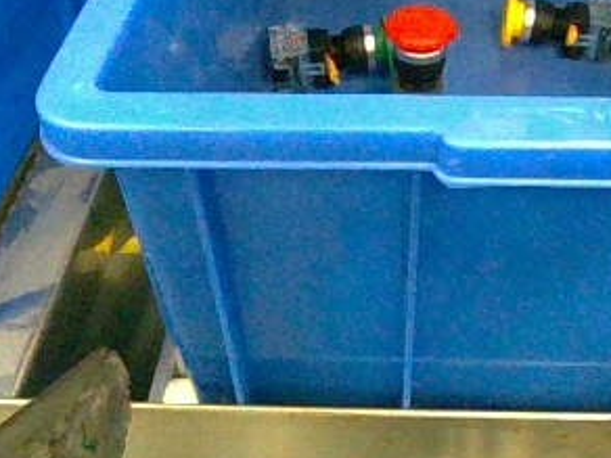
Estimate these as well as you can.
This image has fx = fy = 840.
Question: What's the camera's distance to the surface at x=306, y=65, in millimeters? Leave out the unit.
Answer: 509

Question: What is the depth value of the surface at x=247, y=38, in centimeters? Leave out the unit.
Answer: 45.5

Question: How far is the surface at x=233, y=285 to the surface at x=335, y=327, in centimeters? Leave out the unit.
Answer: 4.2

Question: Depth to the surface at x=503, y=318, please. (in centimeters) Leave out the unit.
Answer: 29.4

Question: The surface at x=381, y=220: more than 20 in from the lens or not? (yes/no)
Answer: no

